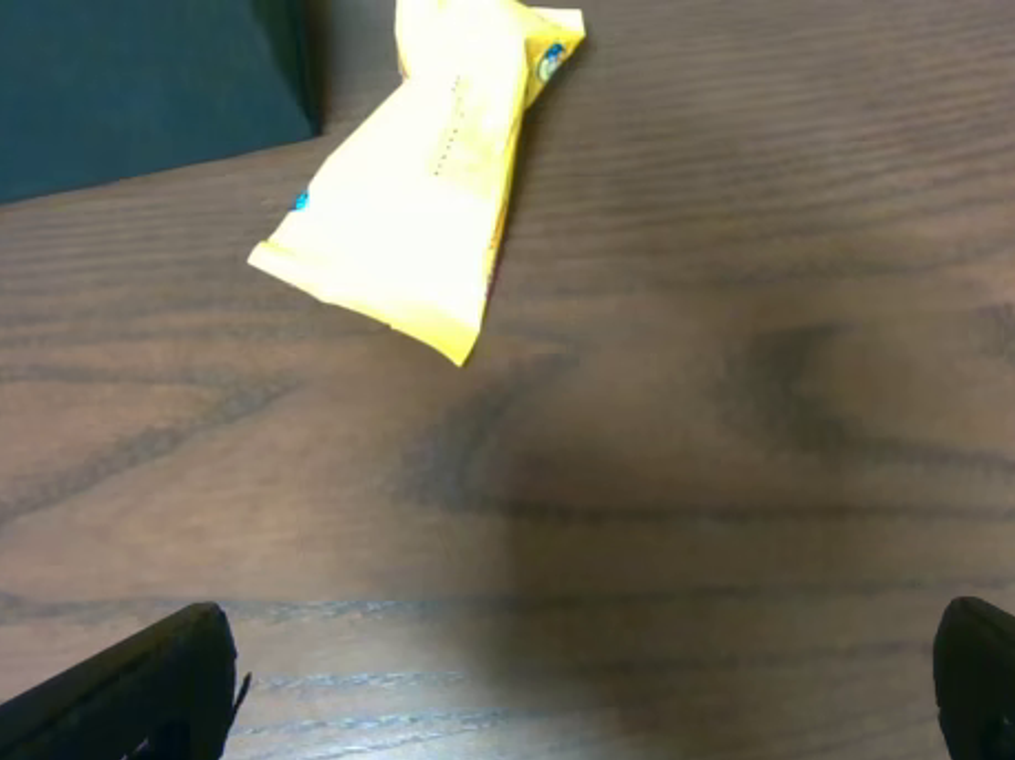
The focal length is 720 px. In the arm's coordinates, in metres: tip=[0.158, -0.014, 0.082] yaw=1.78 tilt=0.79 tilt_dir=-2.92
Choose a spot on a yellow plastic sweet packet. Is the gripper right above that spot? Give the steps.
Yellow plastic sweet packet: at (385, 244)
Going straight down, the gripper lands at: (576, 659)
Offset right in the image ~ -0.055 m
Offset up in the image ~ 0.110 m
Image right, in the arm's axes = (cos(yaw), sin(yaw)) = (cos(1.78), sin(1.78)) = (-0.208, 0.978)
Image up, in the arm's axes = (-sin(yaw), cos(yaw)) = (-0.978, -0.208)
Move = offset right * image right + offset up * image up = -0.055 * (-0.208, 0.978) + 0.110 * (-0.978, -0.208) = (-0.096, -0.077) m
Goal = tip + move = (0.158, -0.014) + (-0.096, -0.077) = (0.062, -0.091) m
Length of the move = sqrt((-0.096)**2 + (-0.077)**2) = 0.123 m
Lined up (within 0.02 m)? 0.123 >= 0.02, so no
